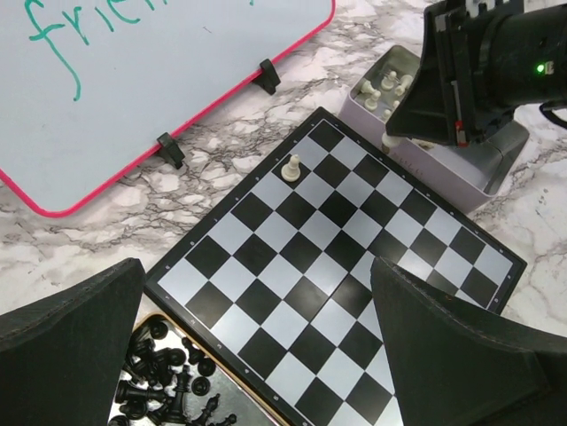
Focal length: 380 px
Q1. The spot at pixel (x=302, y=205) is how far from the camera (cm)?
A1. Looks like 39.6 cm.

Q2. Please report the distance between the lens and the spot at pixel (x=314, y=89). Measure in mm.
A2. Somewhere near 480 mm.

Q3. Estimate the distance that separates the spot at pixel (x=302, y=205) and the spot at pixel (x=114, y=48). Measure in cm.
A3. approx 22.7 cm

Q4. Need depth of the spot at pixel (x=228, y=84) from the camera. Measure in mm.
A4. I'd estimate 420 mm.

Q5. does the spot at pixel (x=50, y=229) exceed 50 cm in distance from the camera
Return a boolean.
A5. False

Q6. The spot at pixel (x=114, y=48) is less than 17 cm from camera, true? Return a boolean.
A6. False

